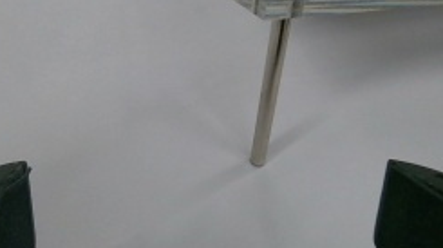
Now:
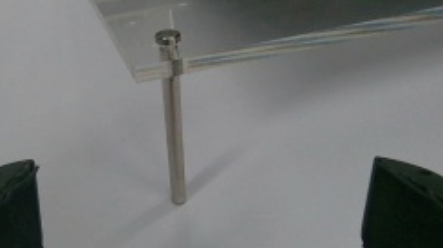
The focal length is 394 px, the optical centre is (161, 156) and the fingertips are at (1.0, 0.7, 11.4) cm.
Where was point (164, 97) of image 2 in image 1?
[270, 44]
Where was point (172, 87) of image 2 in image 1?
[282, 33]
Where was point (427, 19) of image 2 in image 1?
out of view
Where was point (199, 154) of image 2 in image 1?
[283, 118]
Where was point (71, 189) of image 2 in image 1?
[143, 145]
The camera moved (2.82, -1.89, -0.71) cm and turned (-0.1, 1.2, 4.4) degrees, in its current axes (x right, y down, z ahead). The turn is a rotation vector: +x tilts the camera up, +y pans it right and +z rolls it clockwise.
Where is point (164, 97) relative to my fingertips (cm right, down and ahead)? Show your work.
Same point in image 1: (270, 44)
Lens distortion: small
Corrected for the turn = (270, 44) rotated by (0.1, -1.2, -4.4) degrees = (252, 36)
Shift in x = 252 − 164 = 88 px
Pixels from centre = 252 − 161 = 91 px
Depth = (focal length × move right − pixels from centre × move ahead) ÷ shift = (394 × 2.82 − 91 × (-0.71)) ÷ 88 = (1111.08 − (-64.61)) ÷ 88 = 1175.69 ÷ 88 = 13.4 cm
Right of the camera = (x − centre x) × depth ÷ focal length = (164 − 161) × 13.4 ÷ 394 = 0.1 cm
Down from the camera = (y − centre y) × depth ÷ focal length = (97 − 156) × 13.4 ÷ 394 = -2.0 cm
From the fingertips = (right, down, depth) − fingertips = (0.1, -2.0, 13.4) − (1.0, 0.7, 11.4) = (-0.9, -2.7, 2.0) cm
Between the fingers? no
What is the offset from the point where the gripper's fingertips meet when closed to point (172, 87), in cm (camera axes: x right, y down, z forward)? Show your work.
Same point in image 1: (282, 33)
Lens distortion: small
Corrected for the turn = (282, 33) rotated by (0.1, -1.2, -4.4) degrees = (263, 24)
Shift in x = 263 − 172 = 91 px
Pixels from centre = 263 − 161 = 102 px
Depth = (focal length × move right − pixels from centre × move ahead) ÷ shift = (394 × 2.82 − 102 × (-0.71)) ÷ 91 = (1111.08 − (-72.42)) ÷ 91 = 1183.5 ÷ 91 = 13.0 cm
Right of the camera = (x − centre x) × depth ÷ focal length = (172 − 161) × 13.0 ÷ 394 = 0.4 cm
Down from the camera = (y − centre y) × depth ÷ focal length = (87 − 156) × 13.0 ÷ 394 = -2.3 cm
From the fingertips = (right, down, depth) − fingertips = (0.4, -2.3, 13.0) − (1.0, 0.7, 11.4) = (-0.6, -3.0, 1.6) cm
Between the fingers? no
